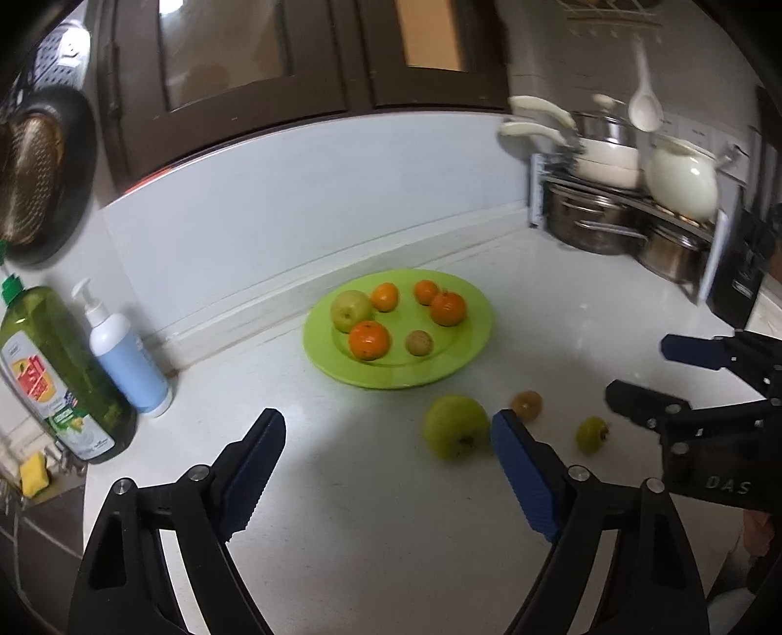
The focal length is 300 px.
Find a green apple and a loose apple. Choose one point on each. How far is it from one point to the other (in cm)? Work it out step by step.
Green apple: pixel (351, 310), depth ≈ 33.1 cm
Loose apple: pixel (455, 426), depth ≈ 19.7 cm
Difference across the image ≈ 12.5 cm
Depth difference = 33.1 - 19.7 = 13.4 cm
Total distance = √(difference across the image² + depth difference²) = √(12.5² + 13.4²) = 18.3 cm
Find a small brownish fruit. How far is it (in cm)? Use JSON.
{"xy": [420, 343], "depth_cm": 30.0}
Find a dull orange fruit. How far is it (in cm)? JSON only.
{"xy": [527, 405], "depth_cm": 22.1}
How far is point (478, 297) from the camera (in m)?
0.358
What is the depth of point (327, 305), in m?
0.388
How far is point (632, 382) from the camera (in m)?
0.238
